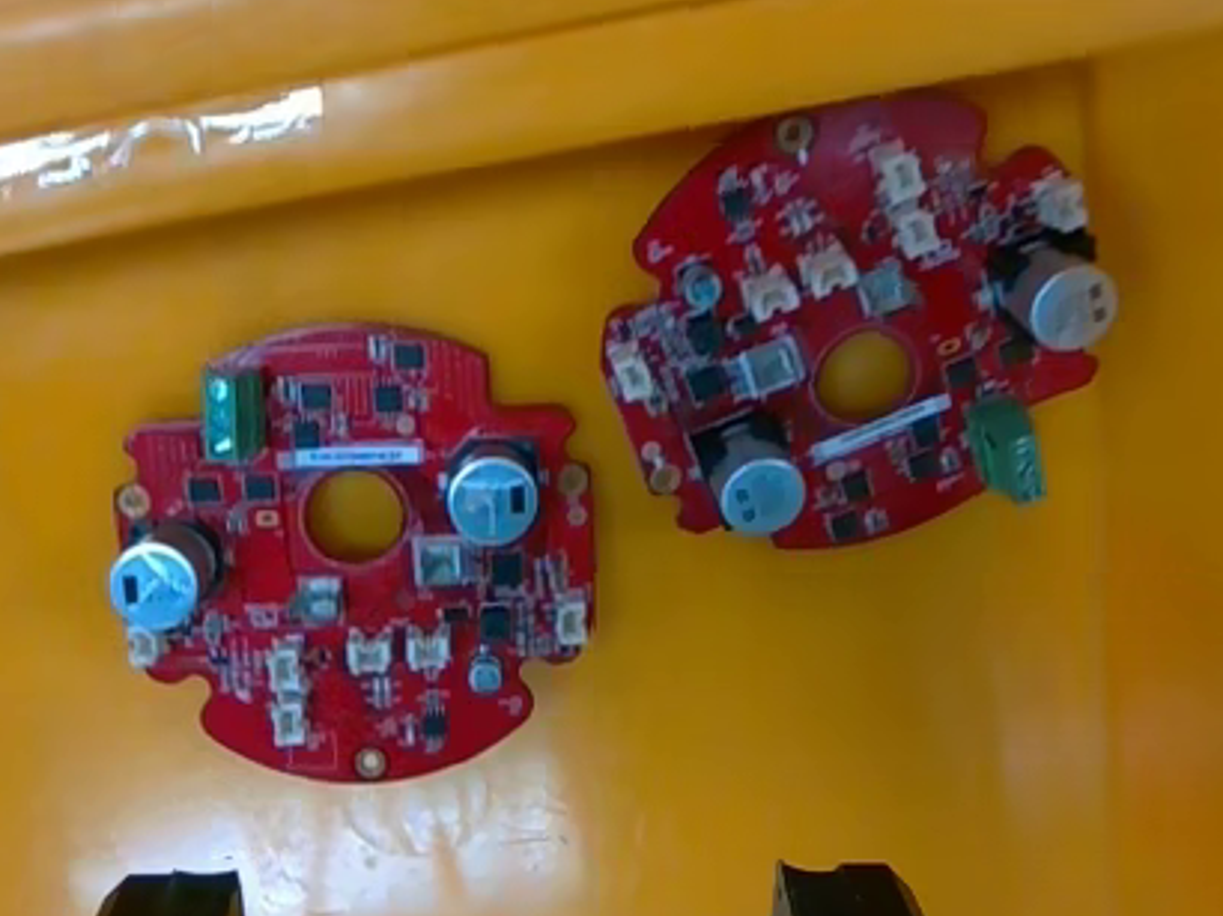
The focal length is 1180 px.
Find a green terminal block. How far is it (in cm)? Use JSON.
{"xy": [234, 413], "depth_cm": 21.4}
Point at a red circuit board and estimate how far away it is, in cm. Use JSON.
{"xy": [410, 413], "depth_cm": 22.5}
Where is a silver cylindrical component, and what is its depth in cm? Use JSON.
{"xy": [1054, 299], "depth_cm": 20.2}
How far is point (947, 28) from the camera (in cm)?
14.9
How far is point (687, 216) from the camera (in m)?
0.21
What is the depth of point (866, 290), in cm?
21.3
